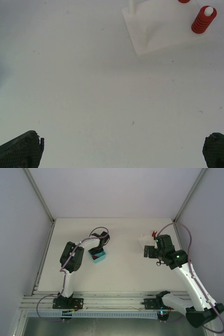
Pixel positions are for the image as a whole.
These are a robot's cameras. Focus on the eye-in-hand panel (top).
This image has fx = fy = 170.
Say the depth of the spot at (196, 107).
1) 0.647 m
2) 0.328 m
2)
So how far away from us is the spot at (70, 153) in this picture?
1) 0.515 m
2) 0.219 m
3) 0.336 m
3)
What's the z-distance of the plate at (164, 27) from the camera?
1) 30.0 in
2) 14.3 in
2)
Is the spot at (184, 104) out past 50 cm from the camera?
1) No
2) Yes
1)
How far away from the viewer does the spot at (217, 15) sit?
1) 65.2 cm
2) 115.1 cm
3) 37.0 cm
3)
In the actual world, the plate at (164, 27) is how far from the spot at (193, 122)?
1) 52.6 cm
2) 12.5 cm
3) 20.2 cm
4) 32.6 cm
3)
